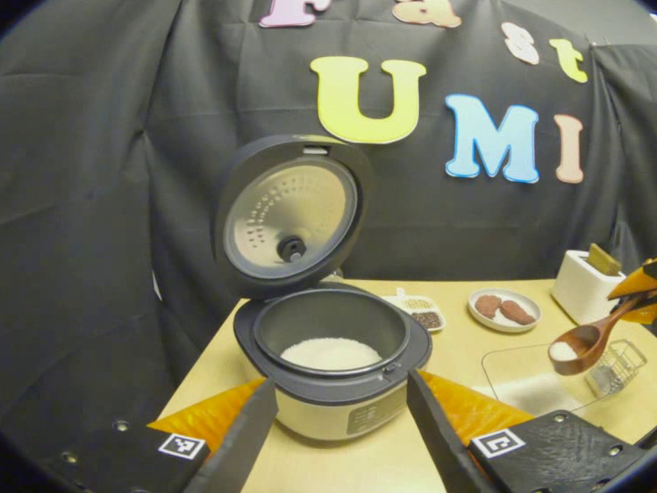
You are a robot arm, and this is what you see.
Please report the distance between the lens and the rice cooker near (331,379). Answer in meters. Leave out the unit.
0.296

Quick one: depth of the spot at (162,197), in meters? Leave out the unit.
0.794

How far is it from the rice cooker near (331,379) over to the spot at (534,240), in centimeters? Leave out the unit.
97.9

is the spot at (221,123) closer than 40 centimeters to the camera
No

